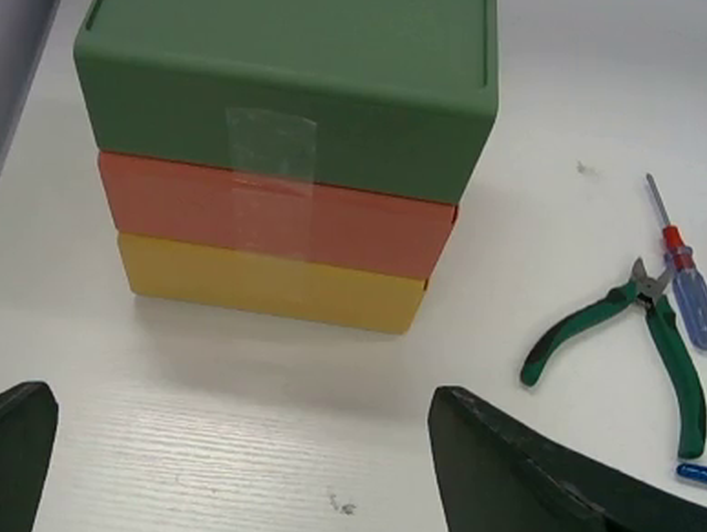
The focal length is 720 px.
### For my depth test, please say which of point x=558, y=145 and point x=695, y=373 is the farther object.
point x=558, y=145

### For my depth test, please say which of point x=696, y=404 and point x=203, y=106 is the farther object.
point x=696, y=404

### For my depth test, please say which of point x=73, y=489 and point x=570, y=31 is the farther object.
point x=570, y=31

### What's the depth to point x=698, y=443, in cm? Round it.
48 centimetres

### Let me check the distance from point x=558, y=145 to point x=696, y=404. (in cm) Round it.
24 centimetres

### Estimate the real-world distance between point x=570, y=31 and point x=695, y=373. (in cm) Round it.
36 centimetres

